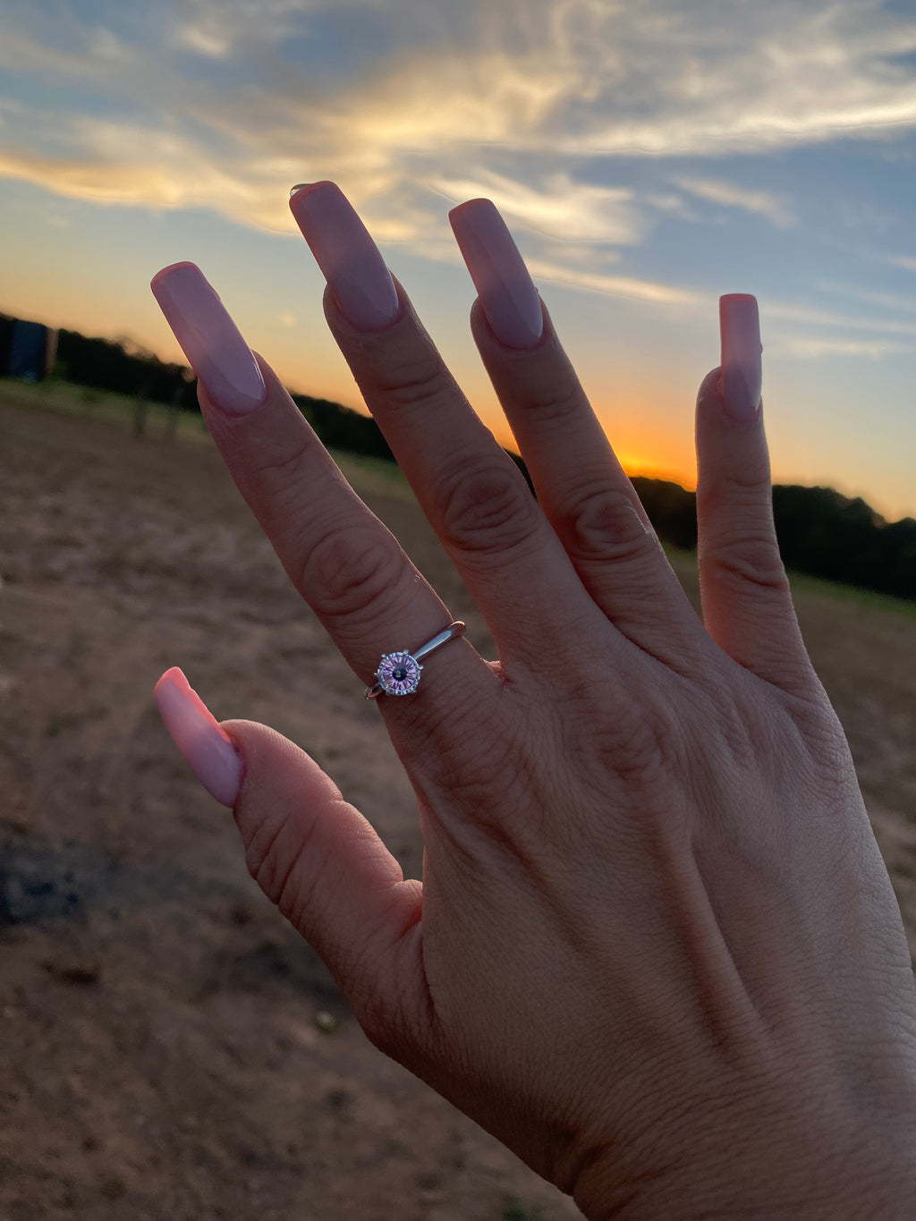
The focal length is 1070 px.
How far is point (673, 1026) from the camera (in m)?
0.15
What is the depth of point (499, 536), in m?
0.17
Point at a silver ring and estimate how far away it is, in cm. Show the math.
Pixel: (408, 665)
Edges: (367, 699), (462, 623)
Size in the image = sqrt((462 - 367)^2 + (699 - 623)^2) = 122 px
Actual size: about 1.9 cm
Distance from the camera = focal length * actual size / size in the image = 1070 * 1.9 / 122 = 16.7 cm
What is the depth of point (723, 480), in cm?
20.7
